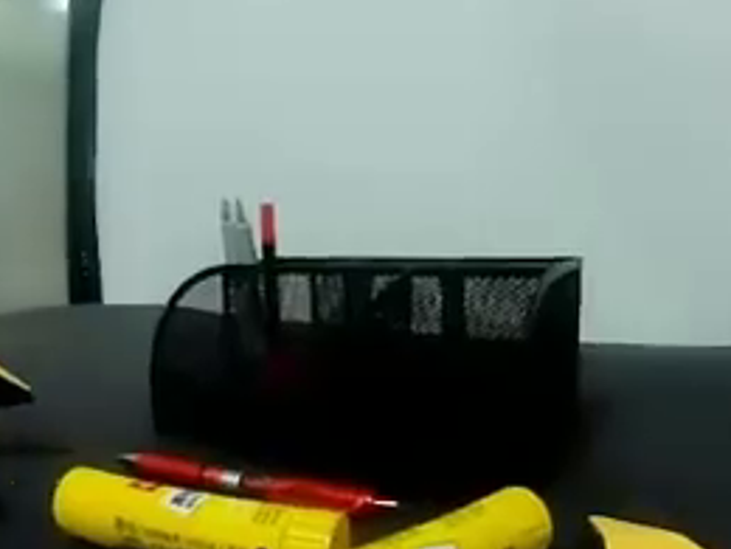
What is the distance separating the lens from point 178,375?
0.342m

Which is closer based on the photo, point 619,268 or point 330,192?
point 619,268

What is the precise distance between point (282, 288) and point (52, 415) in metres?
0.180

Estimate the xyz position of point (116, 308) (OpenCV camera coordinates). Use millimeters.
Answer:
(-414, 59, 935)

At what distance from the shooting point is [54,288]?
1.011m

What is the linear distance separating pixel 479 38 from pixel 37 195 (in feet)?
2.697

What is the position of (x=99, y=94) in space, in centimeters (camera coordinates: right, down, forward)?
(-49.6, -34.4, 101.0)

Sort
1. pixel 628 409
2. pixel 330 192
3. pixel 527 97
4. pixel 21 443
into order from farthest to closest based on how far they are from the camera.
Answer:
pixel 330 192
pixel 527 97
pixel 628 409
pixel 21 443

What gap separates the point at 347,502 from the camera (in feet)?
0.767

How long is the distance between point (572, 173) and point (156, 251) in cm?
67.0

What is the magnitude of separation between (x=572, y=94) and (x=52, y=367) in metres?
0.576

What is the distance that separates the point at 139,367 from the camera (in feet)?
1.679

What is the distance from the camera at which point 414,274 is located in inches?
13.04

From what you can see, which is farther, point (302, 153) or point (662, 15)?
point (302, 153)

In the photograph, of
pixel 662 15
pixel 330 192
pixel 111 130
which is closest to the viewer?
pixel 662 15

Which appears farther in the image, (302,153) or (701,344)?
(302,153)

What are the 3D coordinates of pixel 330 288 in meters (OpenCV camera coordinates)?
(-0.021, 0.008, 0.355)

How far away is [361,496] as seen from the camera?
0.774 feet

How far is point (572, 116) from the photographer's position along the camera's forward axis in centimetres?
56.9

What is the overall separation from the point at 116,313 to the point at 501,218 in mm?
604

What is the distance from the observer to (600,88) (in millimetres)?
548

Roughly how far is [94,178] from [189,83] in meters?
0.309

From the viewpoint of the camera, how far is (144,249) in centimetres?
95.9
